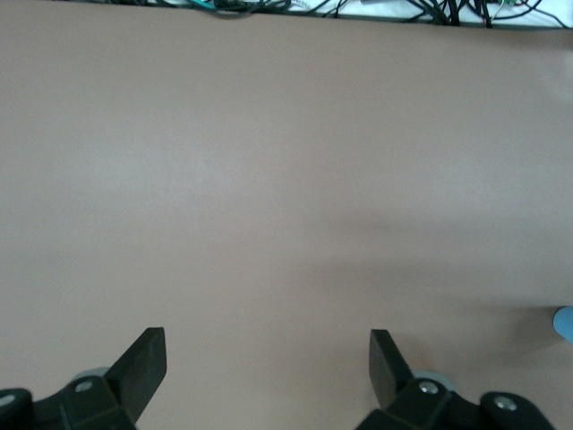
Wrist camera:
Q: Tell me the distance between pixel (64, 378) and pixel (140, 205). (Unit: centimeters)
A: 34.9cm
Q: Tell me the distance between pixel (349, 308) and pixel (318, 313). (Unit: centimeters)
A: 5.7cm
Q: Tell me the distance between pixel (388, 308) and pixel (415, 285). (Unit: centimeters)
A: 6.4cm
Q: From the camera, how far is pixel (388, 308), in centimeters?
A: 61.7cm
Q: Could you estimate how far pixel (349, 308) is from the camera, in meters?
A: 0.617m
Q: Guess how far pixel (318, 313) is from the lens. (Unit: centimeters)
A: 61.8cm
